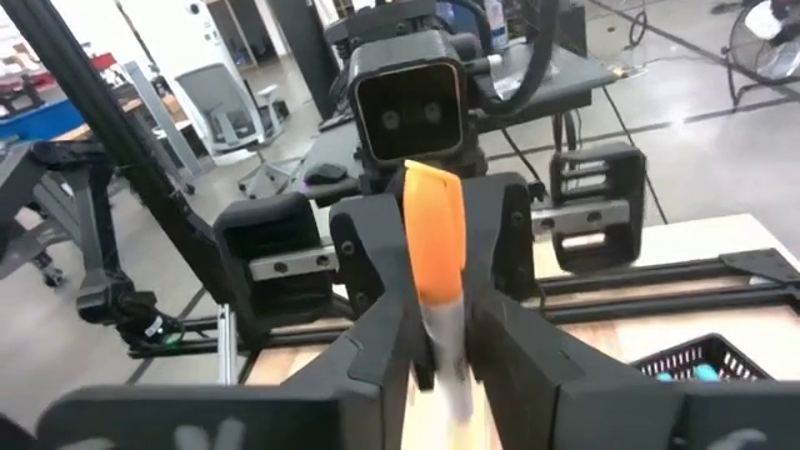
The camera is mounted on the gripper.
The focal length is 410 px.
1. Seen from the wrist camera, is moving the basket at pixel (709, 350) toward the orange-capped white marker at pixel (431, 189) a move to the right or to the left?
Left.
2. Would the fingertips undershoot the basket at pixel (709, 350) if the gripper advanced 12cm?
Yes.
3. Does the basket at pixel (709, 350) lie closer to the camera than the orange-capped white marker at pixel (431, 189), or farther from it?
Farther.
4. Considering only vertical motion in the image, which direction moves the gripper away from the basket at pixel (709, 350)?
Up.
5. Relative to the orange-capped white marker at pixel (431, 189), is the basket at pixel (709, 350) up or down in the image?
Down.
